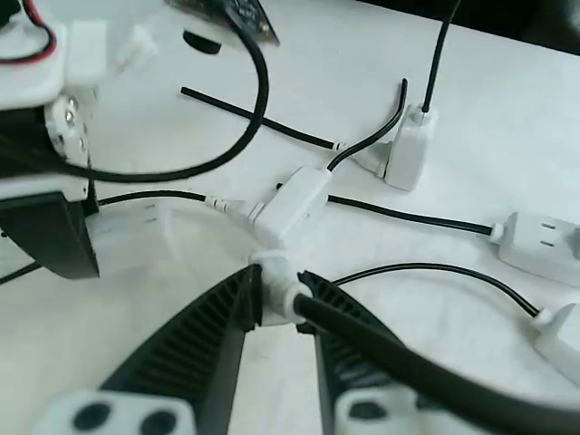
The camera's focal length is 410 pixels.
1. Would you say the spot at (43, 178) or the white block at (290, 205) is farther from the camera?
the white block at (290, 205)
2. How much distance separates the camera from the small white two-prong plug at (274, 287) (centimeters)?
approx. 12.1 centimeters
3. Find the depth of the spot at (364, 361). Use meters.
approx. 0.088 meters
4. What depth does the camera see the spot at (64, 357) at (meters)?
approx. 0.215 meters
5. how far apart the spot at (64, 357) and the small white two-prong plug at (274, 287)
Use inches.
approx. 6.1 inches
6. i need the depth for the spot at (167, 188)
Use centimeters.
approx. 27.5 centimeters
